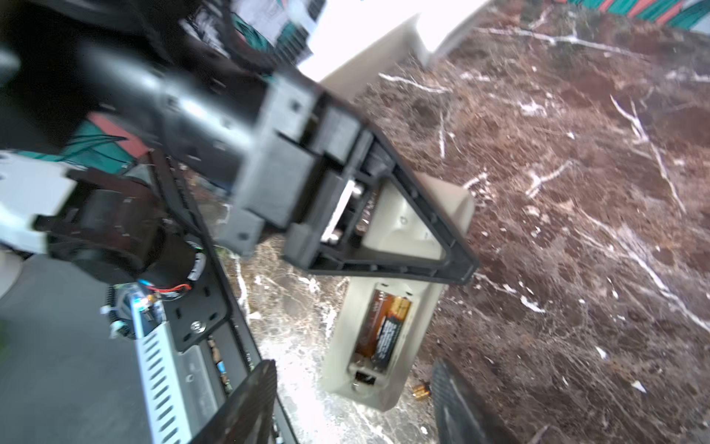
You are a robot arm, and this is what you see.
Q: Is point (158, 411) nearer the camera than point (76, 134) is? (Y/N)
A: N
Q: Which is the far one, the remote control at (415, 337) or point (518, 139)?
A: point (518, 139)
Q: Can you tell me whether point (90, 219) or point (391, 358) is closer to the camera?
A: point (391, 358)
